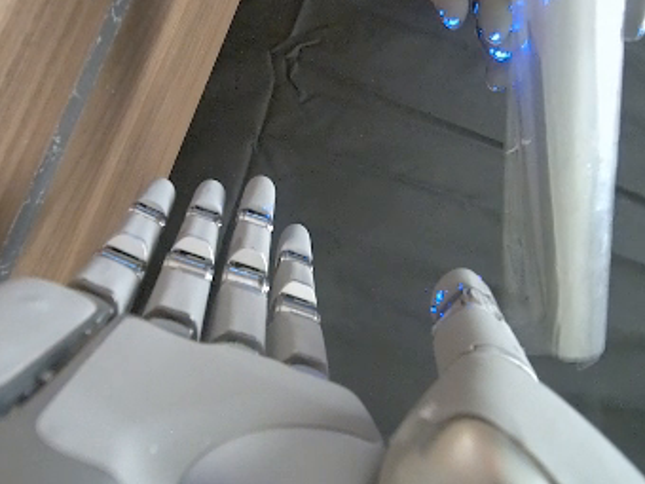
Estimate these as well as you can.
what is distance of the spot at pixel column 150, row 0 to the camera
27.7 cm
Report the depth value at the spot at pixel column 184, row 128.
48.1 cm
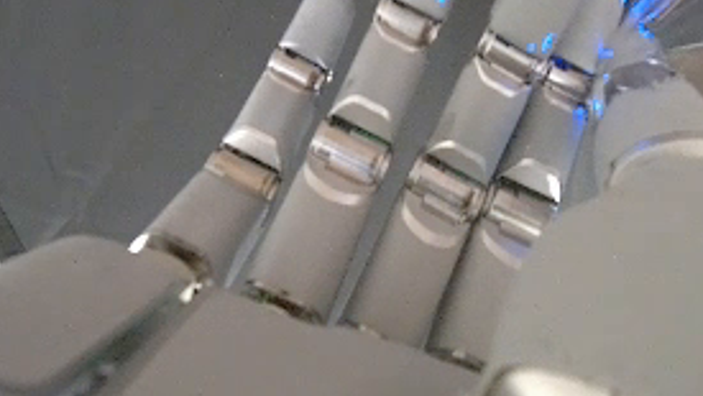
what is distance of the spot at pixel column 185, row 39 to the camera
42.4 cm
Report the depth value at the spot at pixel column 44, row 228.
50.6 cm
